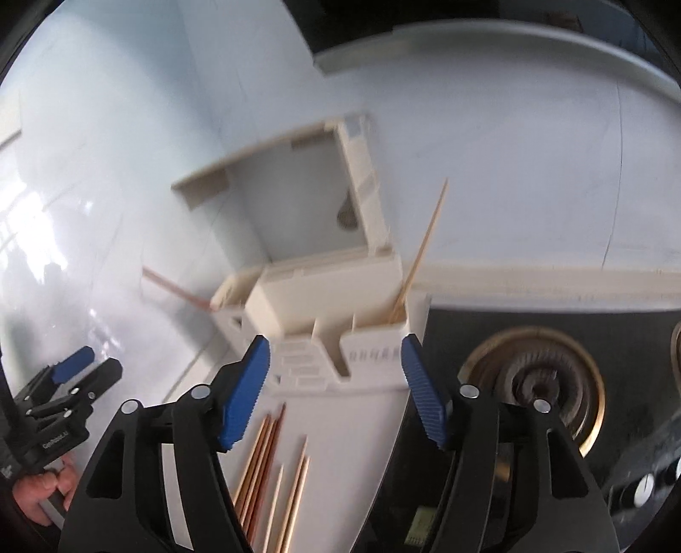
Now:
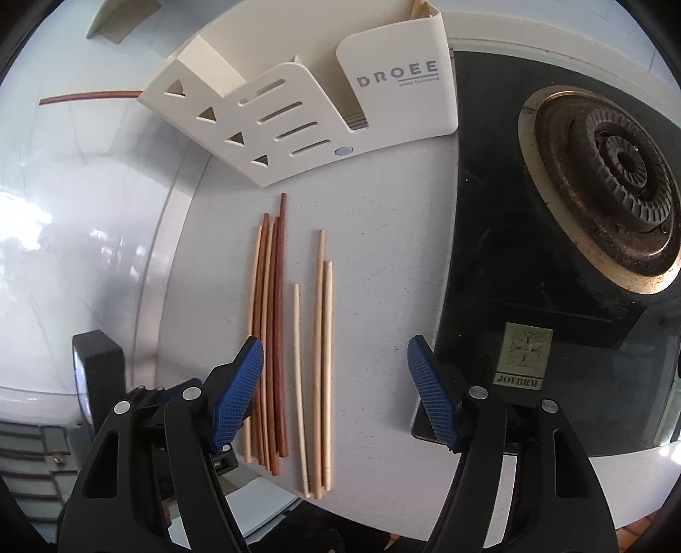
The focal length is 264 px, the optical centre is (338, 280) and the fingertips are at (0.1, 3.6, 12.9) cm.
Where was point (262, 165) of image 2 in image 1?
[276, 384]
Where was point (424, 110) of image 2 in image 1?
[388, 375]
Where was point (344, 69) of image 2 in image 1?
[343, 349]
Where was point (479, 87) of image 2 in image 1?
[438, 345]
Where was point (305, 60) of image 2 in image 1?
[321, 325]
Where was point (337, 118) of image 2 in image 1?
[332, 371]
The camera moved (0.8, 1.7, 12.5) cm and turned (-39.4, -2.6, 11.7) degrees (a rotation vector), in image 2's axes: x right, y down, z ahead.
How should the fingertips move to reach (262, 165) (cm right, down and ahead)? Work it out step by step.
In image 1: (276, 384)
Lens distortion: too large to triangulate
Estimated depth: about 22.3 cm
Right of the camera: about -7.2 cm
Down from the camera: about -10.8 cm
Offset = (right, down, depth) - fingertips = (-7.2, -10.8, 22.3) - (0.1, 3.6, 12.9) = (-7.3, -14.4, 9.4) cm
Between the fingers? no
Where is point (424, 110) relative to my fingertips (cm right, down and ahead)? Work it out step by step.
In image 1: (388, 375)
Lens distortion: too large to triangulate
Estimated depth: about 16.2 cm
Right of the camera: about 6.5 cm
Down from the camera: about -12.9 cm
Offset = (right, down, depth) - fingertips = (6.5, -12.9, 16.2) - (0.1, 3.6, 12.9) = (6.4, -16.5, 3.3) cm
Between the fingers? no
